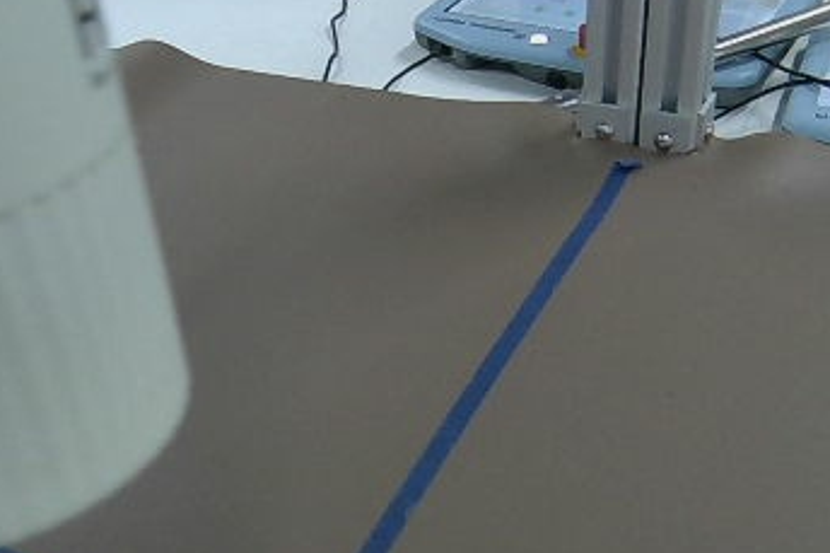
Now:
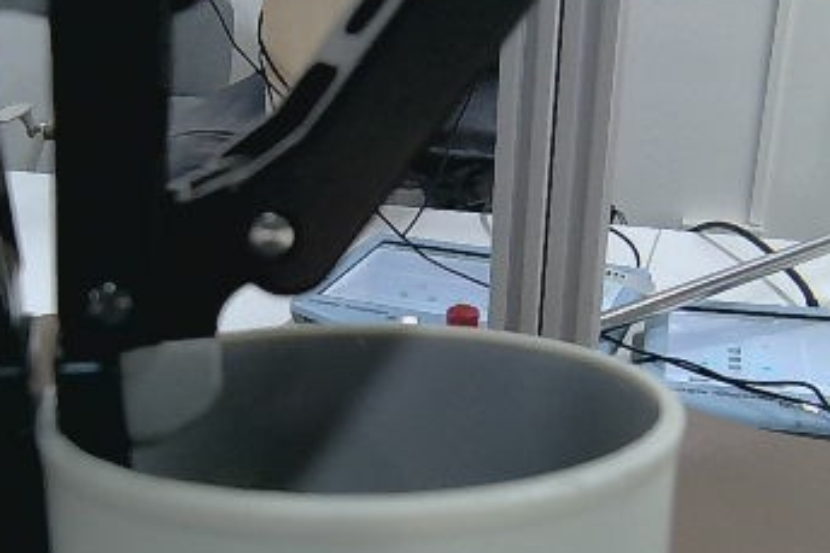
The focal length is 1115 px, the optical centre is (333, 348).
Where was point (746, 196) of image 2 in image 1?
out of view
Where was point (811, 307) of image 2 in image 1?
out of view
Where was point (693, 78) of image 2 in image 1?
out of view
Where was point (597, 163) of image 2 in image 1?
out of view
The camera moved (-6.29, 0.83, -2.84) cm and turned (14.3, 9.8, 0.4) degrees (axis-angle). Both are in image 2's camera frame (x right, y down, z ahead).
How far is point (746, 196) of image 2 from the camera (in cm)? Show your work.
In image 1: out of view, so can't triangulate
Depth ≈ 245.0 cm
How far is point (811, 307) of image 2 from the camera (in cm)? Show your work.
In image 1: out of view, so can't triangulate
Depth ≈ 100.0 cm
